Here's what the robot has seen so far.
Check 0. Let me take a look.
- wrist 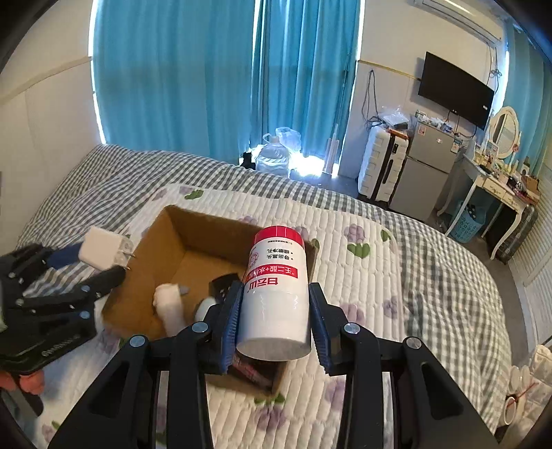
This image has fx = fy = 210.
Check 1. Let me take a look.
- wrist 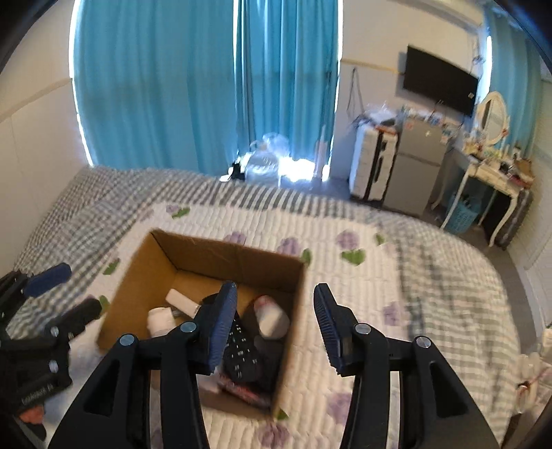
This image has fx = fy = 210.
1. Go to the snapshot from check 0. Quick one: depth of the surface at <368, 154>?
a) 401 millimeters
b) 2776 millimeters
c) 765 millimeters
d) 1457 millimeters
d)
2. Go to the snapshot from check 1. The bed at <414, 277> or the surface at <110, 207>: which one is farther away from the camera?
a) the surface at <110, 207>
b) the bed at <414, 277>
a)
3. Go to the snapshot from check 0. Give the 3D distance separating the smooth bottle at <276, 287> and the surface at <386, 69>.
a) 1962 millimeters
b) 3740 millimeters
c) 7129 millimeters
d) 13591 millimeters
a)
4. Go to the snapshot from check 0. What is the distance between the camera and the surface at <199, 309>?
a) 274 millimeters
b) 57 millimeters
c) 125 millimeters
a)
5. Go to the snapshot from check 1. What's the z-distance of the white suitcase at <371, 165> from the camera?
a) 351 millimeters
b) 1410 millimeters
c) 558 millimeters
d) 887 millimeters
b)
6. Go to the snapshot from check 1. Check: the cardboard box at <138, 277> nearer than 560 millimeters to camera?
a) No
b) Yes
b)
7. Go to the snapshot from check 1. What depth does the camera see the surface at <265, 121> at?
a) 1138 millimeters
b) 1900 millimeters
b)
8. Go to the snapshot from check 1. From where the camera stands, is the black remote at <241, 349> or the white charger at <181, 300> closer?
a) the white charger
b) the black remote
b)
